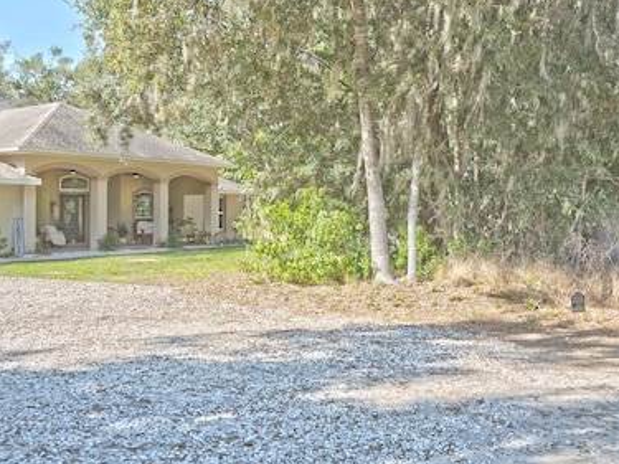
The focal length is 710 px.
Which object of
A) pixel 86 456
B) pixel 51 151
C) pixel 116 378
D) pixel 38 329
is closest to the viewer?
pixel 86 456

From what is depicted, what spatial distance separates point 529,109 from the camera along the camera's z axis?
8996 mm

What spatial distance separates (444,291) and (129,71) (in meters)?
5.57

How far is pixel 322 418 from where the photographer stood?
4740 millimetres

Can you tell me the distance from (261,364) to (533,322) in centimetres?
385

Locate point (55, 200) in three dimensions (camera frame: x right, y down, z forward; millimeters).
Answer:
(-7419, -928, 20716)

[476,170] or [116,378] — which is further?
[476,170]

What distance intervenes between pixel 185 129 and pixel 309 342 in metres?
21.9

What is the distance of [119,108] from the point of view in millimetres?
13972

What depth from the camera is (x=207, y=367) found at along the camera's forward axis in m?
6.15

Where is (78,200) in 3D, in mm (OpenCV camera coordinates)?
(-6989, -961, 21462)

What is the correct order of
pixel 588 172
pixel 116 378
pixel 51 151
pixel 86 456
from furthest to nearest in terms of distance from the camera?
1. pixel 51 151
2. pixel 588 172
3. pixel 116 378
4. pixel 86 456

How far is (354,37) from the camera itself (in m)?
10.1

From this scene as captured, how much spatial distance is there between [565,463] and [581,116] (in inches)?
251

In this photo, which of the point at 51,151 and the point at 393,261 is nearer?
the point at 393,261

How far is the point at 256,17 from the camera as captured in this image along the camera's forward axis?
372 inches

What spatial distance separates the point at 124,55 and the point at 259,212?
356cm

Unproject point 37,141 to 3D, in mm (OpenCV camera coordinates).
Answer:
(-7108, -2377, 18428)

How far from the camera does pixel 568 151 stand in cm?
999

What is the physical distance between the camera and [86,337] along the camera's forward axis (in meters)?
7.51

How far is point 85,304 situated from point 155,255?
9166 mm

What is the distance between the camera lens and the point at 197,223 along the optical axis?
79.9 feet

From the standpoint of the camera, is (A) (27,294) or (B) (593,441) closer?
(B) (593,441)
